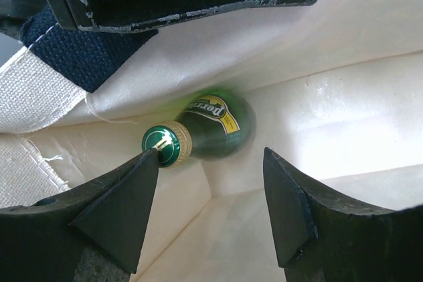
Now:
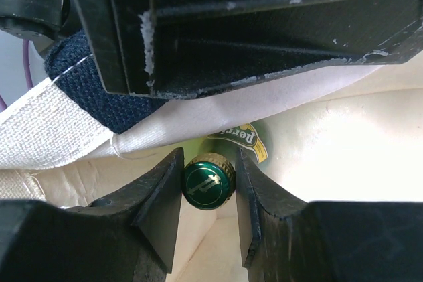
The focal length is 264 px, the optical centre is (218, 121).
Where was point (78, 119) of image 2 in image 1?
[55, 81]
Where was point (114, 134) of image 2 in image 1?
[86, 93]
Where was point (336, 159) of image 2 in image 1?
[320, 131]
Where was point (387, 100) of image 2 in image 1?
[364, 70]
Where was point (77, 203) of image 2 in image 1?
[67, 167]
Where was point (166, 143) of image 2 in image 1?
[136, 102]
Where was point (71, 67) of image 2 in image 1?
[42, 35]
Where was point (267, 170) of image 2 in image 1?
[256, 148]
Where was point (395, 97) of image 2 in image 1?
[371, 67]
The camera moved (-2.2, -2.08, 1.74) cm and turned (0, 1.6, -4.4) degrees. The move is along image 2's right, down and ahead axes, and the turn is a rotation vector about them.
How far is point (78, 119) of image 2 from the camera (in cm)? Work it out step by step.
Same point in image 1: (55, 81)
Lens distortion: small
With the camera's turn undone = (55, 81) rotated by (0, -1.6, 4.4) degrees = (48, 67)
Disparity in y = 67 - 119 = -52 px
Pixels from centre = 67 - 121 = -54 px
Depth = (focal length * move down - pixels from centre * move ahead) / disparity = (264 * (-2.08) - (-54) * 1.74) / (-52) = (-549.12 - (-93.96)) / (-52) = -455.16 / (-52) = 8.8 cm
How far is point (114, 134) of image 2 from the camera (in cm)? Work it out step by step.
Same point in image 1: (86, 93)
Lens distortion: small
With the camera's turn undone = (86, 93) rotated by (0, -1.6, 4.4) degrees = (79, 82)
Disparity in y = 82 - 134 = -52 px
Pixels from centre = 82 - 121 = -39 px
Depth = (focal length * move down - pixels from centre * move ahead) / disparity = (264 * (-2.08) - (-39) * 1.74) / (-52) = (-549.12 - (-67.86)) / (-52) = -481.26 / (-52) = 9.3 cm
